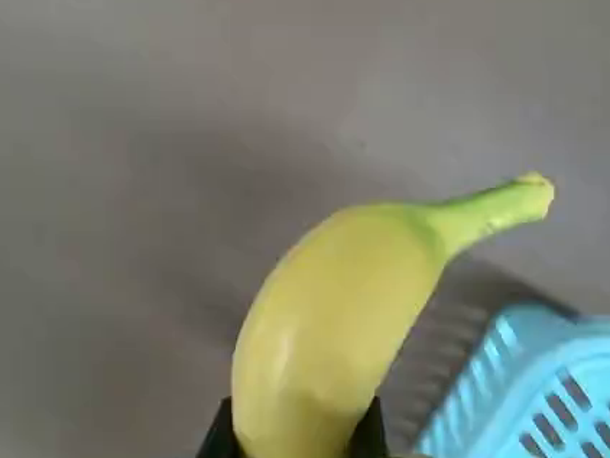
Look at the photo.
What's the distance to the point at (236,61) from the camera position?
41.2 cm
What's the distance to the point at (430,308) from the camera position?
41.1 cm
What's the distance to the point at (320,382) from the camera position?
12.3 cm
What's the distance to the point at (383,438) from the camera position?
12.6 cm
